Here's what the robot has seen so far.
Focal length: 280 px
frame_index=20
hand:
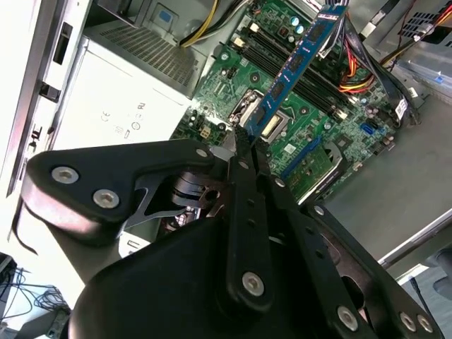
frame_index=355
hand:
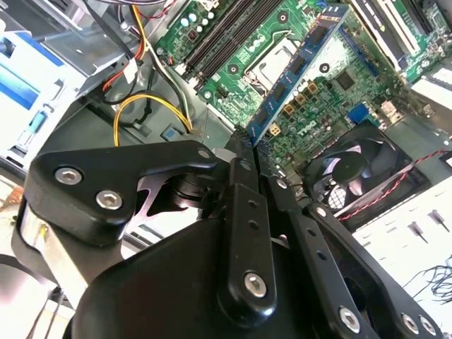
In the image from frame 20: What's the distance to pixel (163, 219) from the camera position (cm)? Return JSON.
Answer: {"answer_cm": 28.0}
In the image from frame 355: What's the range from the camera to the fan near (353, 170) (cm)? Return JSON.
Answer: {"answer_cm": 27.2}
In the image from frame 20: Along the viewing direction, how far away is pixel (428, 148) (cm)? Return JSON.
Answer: {"answer_cm": 31.1}
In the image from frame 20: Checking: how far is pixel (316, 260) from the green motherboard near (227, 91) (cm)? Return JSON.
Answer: {"answer_cm": 28.5}
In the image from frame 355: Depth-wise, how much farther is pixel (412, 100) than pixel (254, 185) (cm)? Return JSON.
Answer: {"answer_cm": 16.3}
